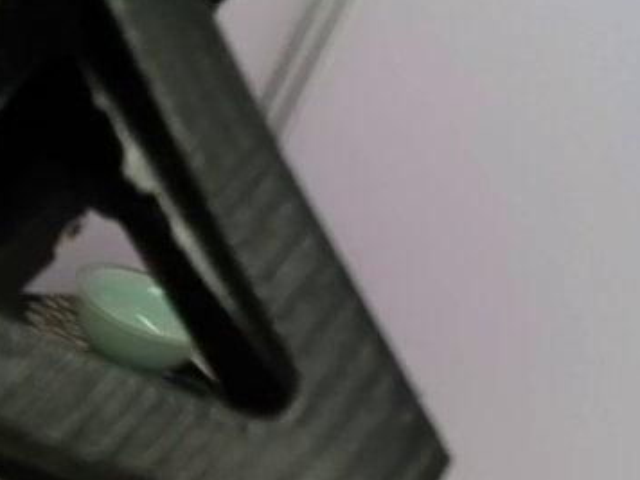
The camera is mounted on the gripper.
How far away does the point at [252, 299] sit from the point where this was shot, in meters? Answer in JSON.
Answer: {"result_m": 0.082}
How far is it from the point at [335, 398] over to the point at [355, 256], in meters? Answer in JSON.
Answer: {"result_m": 0.752}
How far into the scene is the point at [335, 466], counting from the camera, in meters? Answer in JSON.
Answer: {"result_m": 0.079}
